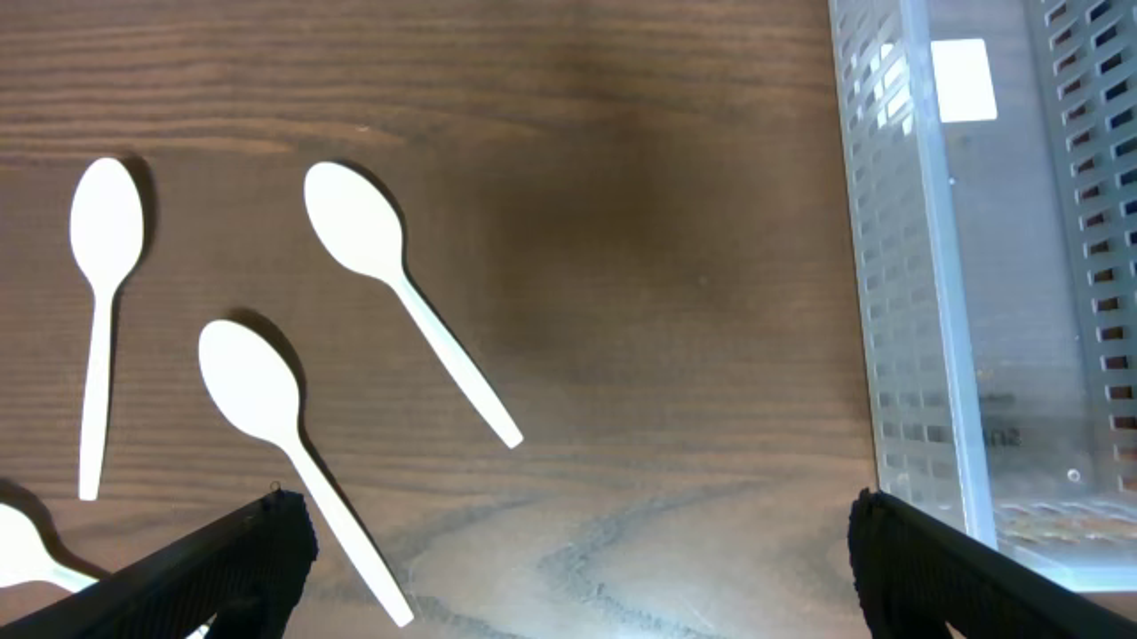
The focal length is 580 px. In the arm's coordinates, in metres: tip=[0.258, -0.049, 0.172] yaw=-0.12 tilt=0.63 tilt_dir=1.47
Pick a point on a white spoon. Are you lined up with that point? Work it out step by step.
White spoon: at (352, 215)
Where the gripper would land if it went straight down: (575, 456)
Gap right in the image ≈ -0.115 m
Gap up in the image ≈ 0.118 m
Image right, in the arm's axes = (cos(yaw), sin(yaw)) = (cos(-0.12), sin(-0.12)) = (0.993, -0.120)
Image up, in the arm's axes = (-sin(yaw), cos(yaw)) = (0.120, 0.993)
Move = gap right × image right + gap up × image up = -0.115 × (0.993, -0.120) + 0.118 × (0.120, 0.993) = (-0.100, 0.131) m
Goal = tip + move = (0.258, -0.049) + (-0.100, 0.131) = (0.158, 0.082) m
Distance to move = √((-0.100)² + 0.131²) = 0.165 m
Lined up (within 0.02 m)? 0.165 ≥ 0.02, so no
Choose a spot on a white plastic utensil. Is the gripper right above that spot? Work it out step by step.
White plastic utensil: at (109, 203)
Where the gripper would land if it went straight down: (575, 456)
Gap right in the image ≈ -0.243 m
Gap up in the image ≈ 0.124 m
Image right, in the arm's axes = (cos(yaw), sin(yaw)) = (cos(-0.12), sin(-0.12)) = (0.993, -0.120)
Image up, in the arm's axes = (-sin(yaw), cos(yaw)) = (0.120, 0.993)
Move = gap right × image right + gap up × image up = -0.243 × (0.993, -0.120) + 0.124 × (0.120, 0.993) = (-0.226, 0.152) m
Goal = tip + move = (0.258, -0.049) + (-0.226, 0.152) = (0.032, 0.103) m
Distance to move = √((-0.226)² + 0.152²) = 0.272 m
Lined up (within 0.02 m)? 0.272 ≥ 0.02, so no
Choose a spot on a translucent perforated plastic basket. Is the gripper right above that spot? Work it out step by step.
Translucent perforated plastic basket: at (992, 183)
Where the gripper would land if it went straight down: (575, 456)
Gap right in the image ≈ 0.209 m
Gap up in the image ≈ 0.138 m
Image right, in the arm's axes = (cos(yaw), sin(yaw)) = (cos(-0.12), sin(-0.12)) = (0.993, -0.120)
Image up, in the arm's axes = (-sin(yaw), cos(yaw)) = (0.120, 0.993)
Move = gap right × image right + gap up × image up = 0.209 × (0.993, -0.120) + 0.138 × (0.120, 0.993) = (0.224, 0.112) m
Goal = tip + move = (0.258, -0.049) + (0.224, 0.112) = (0.482, 0.063) m
Distance to move = √(0.224² + 0.112²) = 0.250 m
Lined up (within 0.02 m)? 0.250 ≥ 0.02, so no
